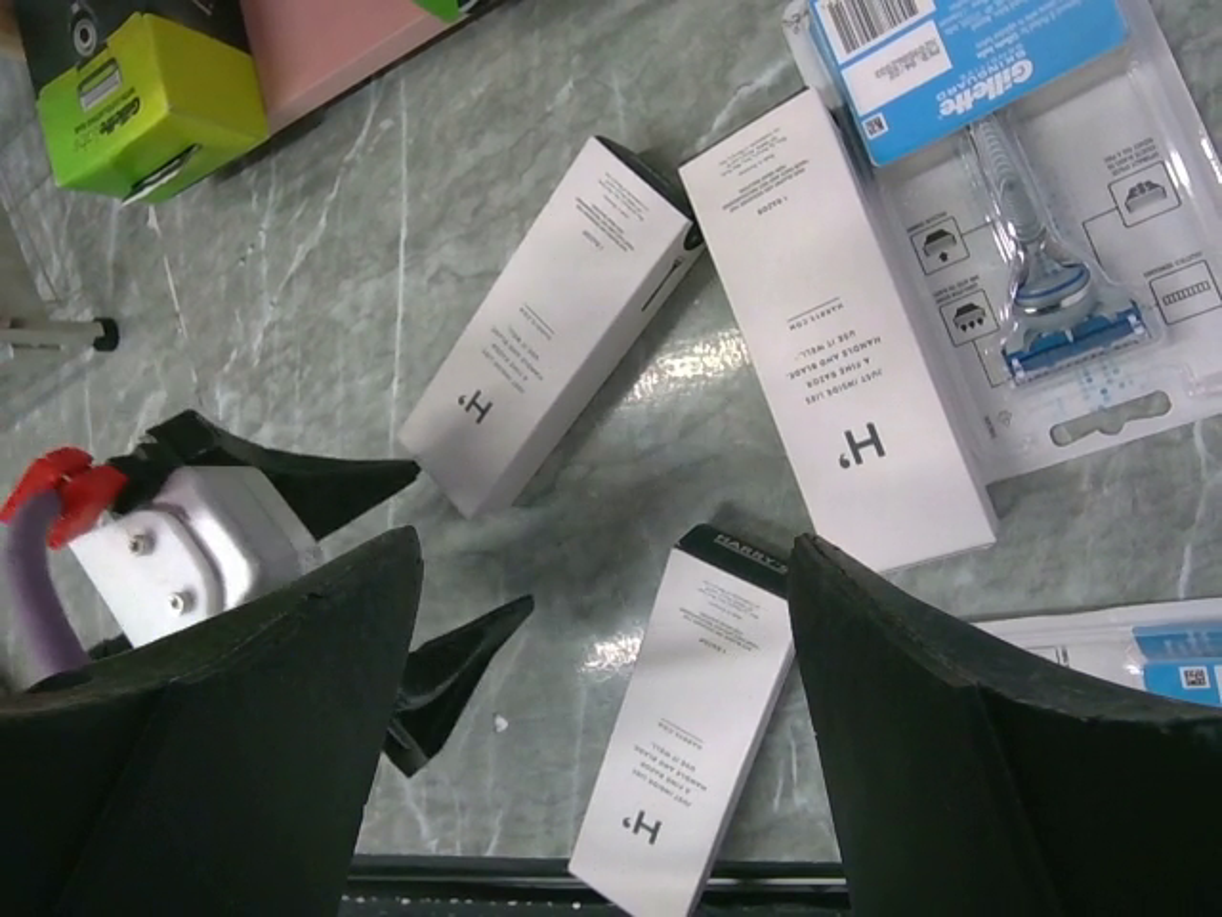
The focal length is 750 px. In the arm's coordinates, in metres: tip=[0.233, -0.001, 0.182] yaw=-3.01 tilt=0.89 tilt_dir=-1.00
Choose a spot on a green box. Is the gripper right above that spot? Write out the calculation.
Green box: pixel (146, 85)
Going straight down, the gripper lands at: (793, 472)
Gap right in the picture ~ -0.284 m
Gap up in the picture ~ 0.169 m
Picture right, in the arm's axes = (cos(yaw), sin(yaw)) = (cos(-3.01), sin(-3.01)) = (-0.991, -0.131)
Picture up, in the arm's axes = (-sin(yaw), cos(yaw)) = (0.131, -0.991)
Move = gap right * picture right + gap up * picture up = -0.284 * (-0.991, -0.131) + 0.169 * (0.131, -0.991) = (0.304, -0.130) m
Target = tip + move = (0.233, -0.001) + (0.304, -0.130) = (0.537, -0.131) m
Length of the move = sqrt(0.304**2 + (-0.130)**2) = 0.331 m
Lined up (within 0.02 m)? 0.331 >= 0.02, so no
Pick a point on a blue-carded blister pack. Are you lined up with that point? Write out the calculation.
Blue-carded blister pack: pixel (923, 67)
Going straight down, the gripper lands at: (793, 472)
Gap right in the picture ~ 0.039 m
Gap up in the picture ~ 0.138 m
Picture right, in the arm's axes = (cos(yaw), sin(yaw)) = (cos(-3.01), sin(-3.01)) = (-0.991, -0.131)
Picture up, in the arm's axes = (-sin(yaw), cos(yaw)) = (0.131, -0.991)
Move = gap right * picture right + gap up * picture up = 0.039 * (-0.991, -0.131) + 0.138 * (0.131, -0.991) = (-0.021, -0.142) m
Target = tip + move = (0.233, -0.001) + (-0.021, -0.142) = (0.212, -0.143) m
Length of the move = sqrt((-0.021)**2 + (-0.142)**2) = 0.144 m
Lined up (within 0.02 m)? 0.144 >= 0.02, so no
